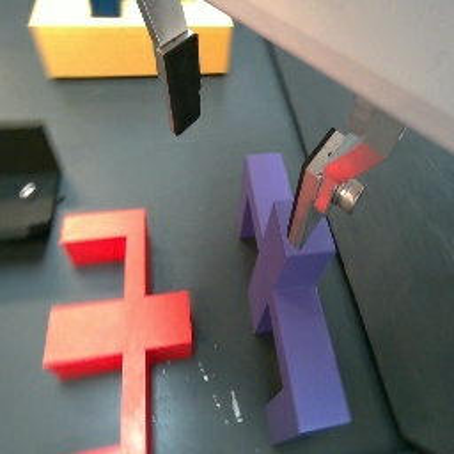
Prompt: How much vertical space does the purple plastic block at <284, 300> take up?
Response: 4 in.

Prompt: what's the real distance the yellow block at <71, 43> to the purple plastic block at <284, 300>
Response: 13 in.

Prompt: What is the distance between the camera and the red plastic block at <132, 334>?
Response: 8 in.

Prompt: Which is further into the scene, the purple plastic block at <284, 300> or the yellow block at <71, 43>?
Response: The yellow block.

